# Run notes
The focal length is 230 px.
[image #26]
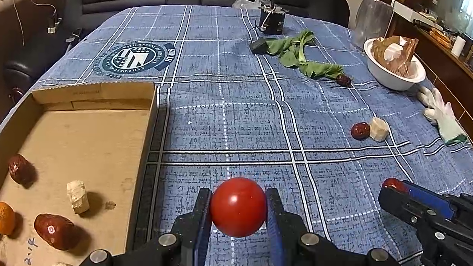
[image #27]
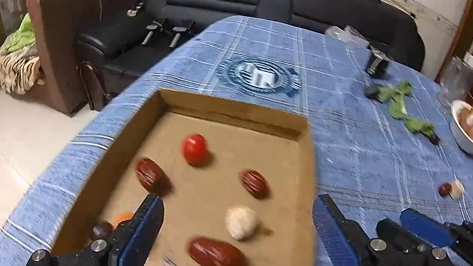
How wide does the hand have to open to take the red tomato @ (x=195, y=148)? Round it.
3 centimetres
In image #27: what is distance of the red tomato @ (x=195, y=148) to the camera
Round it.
24 centimetres
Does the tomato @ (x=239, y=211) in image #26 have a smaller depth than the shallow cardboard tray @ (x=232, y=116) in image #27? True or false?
true
